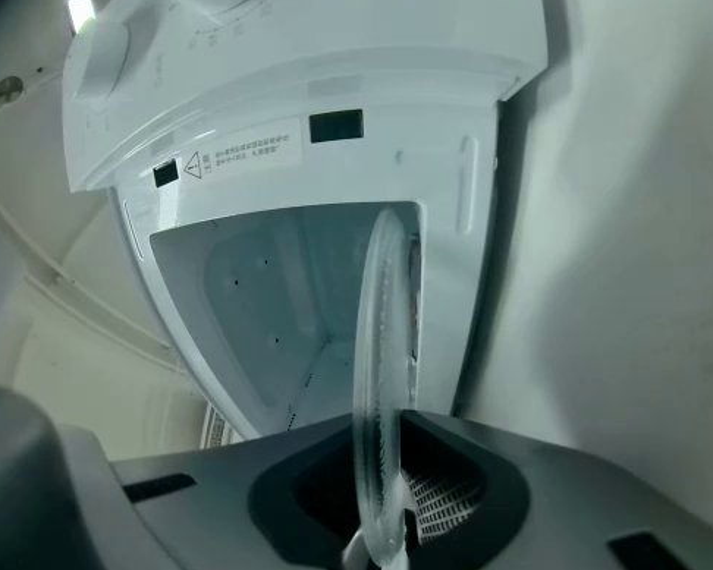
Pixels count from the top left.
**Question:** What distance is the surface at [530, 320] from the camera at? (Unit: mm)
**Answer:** 80

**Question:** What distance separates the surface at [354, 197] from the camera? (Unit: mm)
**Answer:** 93

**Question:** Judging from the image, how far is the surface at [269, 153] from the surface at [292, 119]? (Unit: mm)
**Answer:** 17

